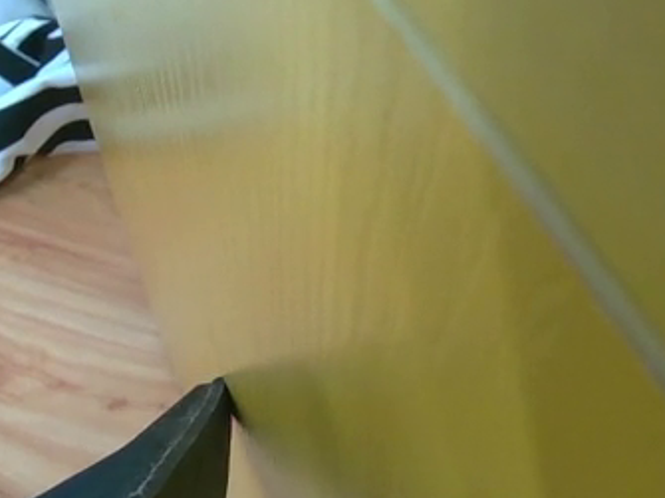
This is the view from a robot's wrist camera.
closest to cam between point x=6, y=2 and point x=326, y=324?
Answer:
point x=326, y=324
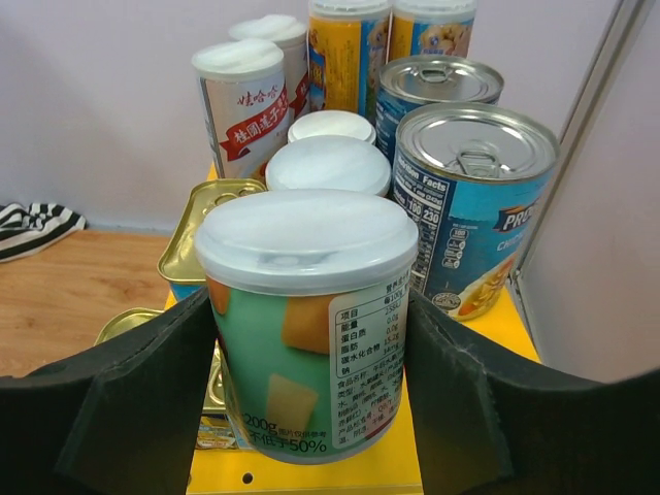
closest to cam between the green white-lidded can at x=304, y=330 and point x=157, y=77?
Answer:
the green white-lidded can at x=304, y=330
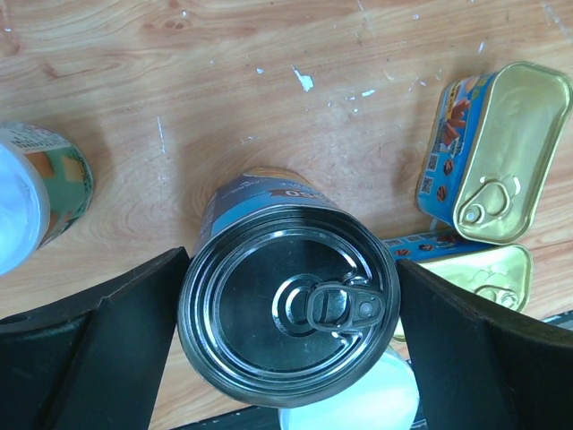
closest to cam between point x=543, y=94 and the blue silver-topped can at x=291, y=309?
Answer:
the blue silver-topped can at x=291, y=309
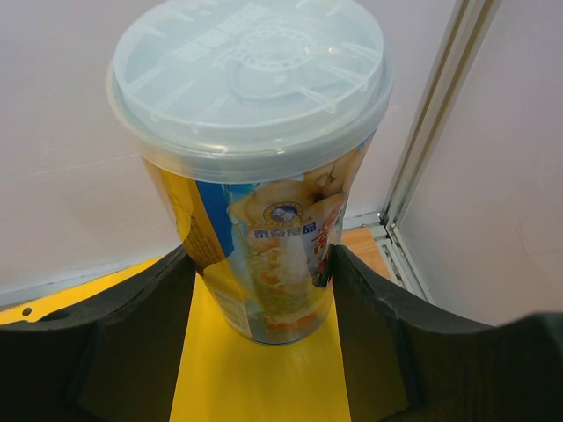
closest to cam between the tall yellow-and-blue can at x=265, y=221 and the yellow counter at x=256, y=379?
Answer:
the tall yellow-and-blue can
